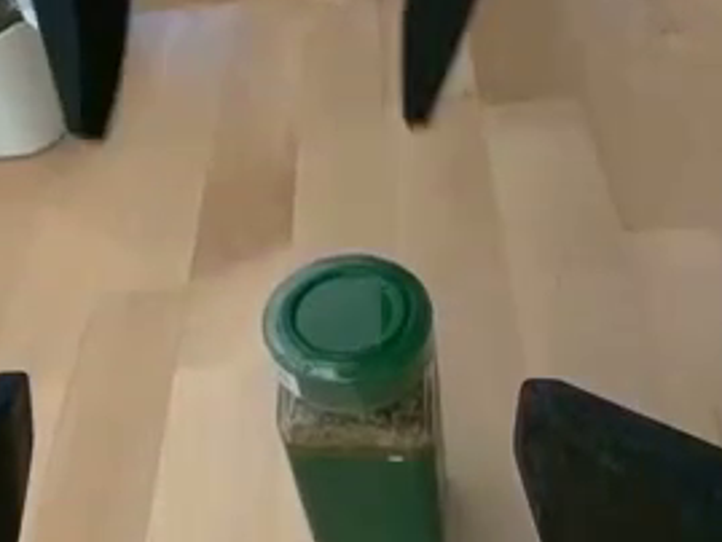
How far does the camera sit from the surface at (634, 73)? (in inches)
18.4 inches.

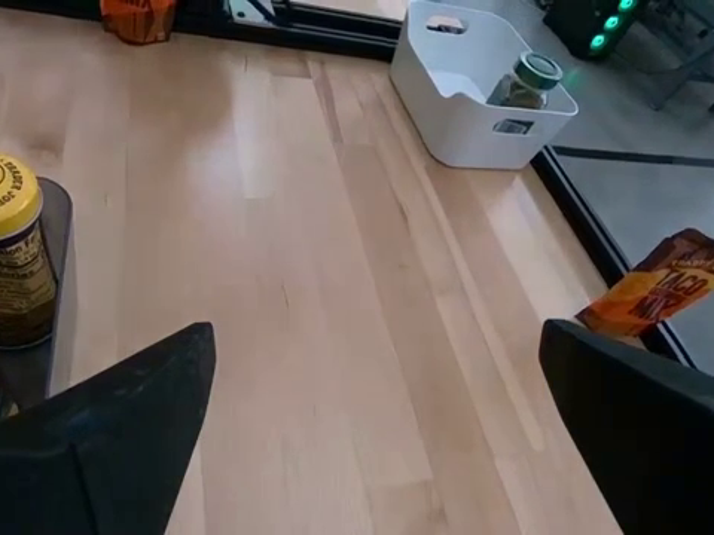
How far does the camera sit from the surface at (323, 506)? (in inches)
10.9 inches.

